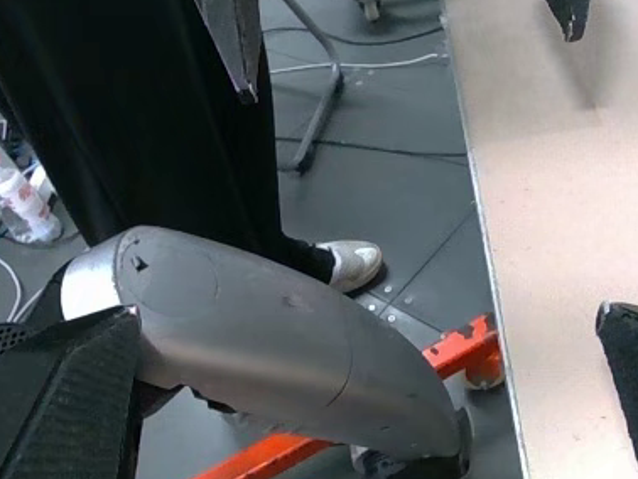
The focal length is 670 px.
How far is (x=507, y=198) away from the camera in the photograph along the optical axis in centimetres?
15.9

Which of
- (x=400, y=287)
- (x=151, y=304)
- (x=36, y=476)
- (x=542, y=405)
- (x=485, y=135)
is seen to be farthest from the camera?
(x=400, y=287)

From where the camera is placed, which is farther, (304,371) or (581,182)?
(304,371)

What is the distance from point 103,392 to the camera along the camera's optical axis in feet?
0.279

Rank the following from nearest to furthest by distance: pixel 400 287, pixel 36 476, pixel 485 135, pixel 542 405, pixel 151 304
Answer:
pixel 36 476, pixel 542 405, pixel 485 135, pixel 151 304, pixel 400 287

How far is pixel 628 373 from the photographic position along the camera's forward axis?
0.306 ft

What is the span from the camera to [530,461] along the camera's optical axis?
0.115 meters

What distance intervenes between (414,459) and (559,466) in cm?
46.2

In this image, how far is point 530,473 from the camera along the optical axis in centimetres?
11.4

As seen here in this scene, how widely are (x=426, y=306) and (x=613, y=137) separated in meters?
0.954

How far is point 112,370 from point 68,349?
0.048 feet

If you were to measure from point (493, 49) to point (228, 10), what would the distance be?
0.265 feet

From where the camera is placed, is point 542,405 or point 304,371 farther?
point 304,371

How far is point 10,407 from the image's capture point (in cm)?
6.7

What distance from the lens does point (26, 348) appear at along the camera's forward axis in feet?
0.255

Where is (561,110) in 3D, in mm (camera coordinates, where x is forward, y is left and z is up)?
(174, -63, 33)

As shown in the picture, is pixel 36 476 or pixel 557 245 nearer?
pixel 36 476

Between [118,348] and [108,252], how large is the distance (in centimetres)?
26.3

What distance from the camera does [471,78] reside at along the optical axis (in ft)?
0.622

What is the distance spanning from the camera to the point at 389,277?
1.164 meters

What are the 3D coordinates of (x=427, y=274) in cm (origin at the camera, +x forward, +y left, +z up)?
(114.4, -18.6, -6.0)

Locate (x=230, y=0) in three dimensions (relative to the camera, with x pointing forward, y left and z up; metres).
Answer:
(0.160, 0.021, 0.057)

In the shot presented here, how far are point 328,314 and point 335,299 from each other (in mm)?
19
